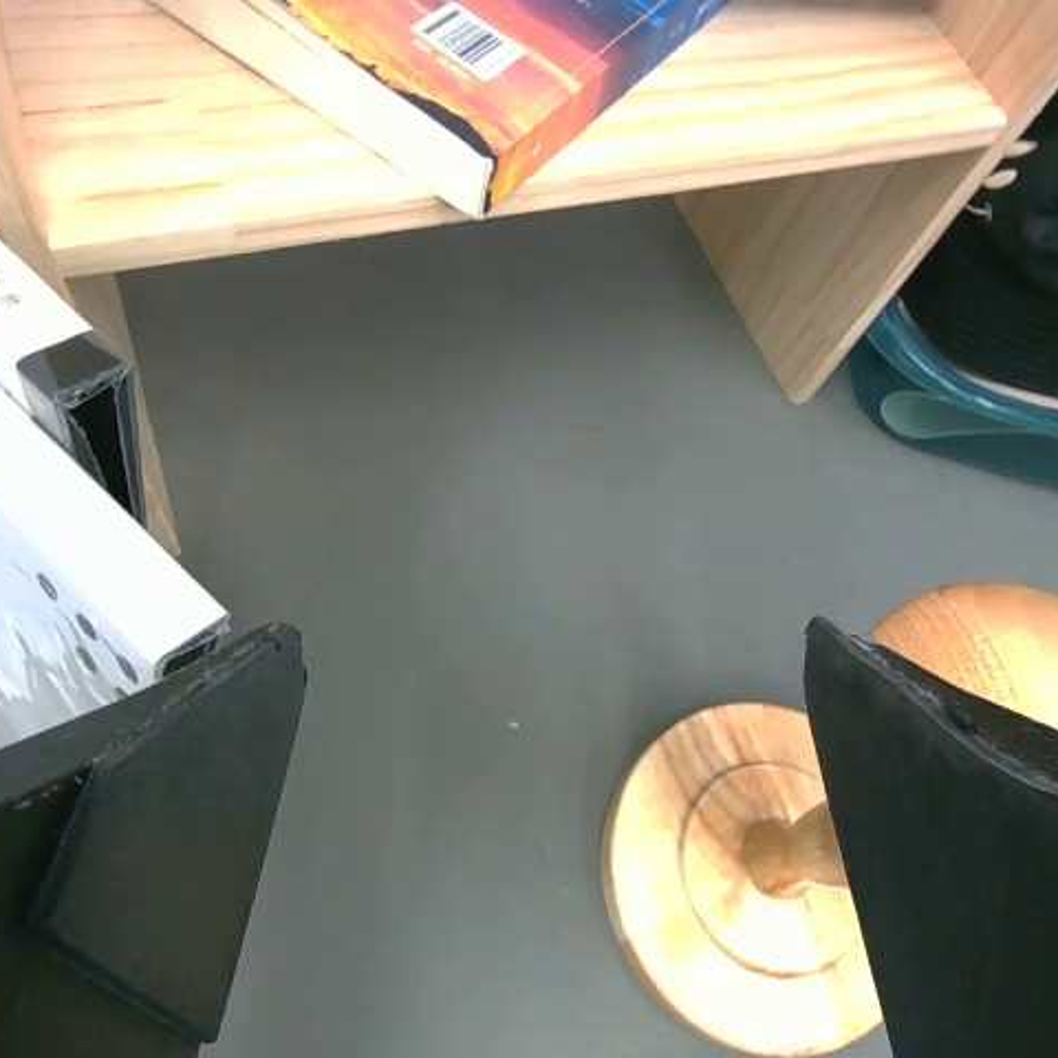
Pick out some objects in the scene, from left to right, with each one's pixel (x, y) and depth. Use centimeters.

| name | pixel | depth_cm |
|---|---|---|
| wooden shelf | [148, 144] | 26.6 |
| book | [468, 98] | 26.4 |

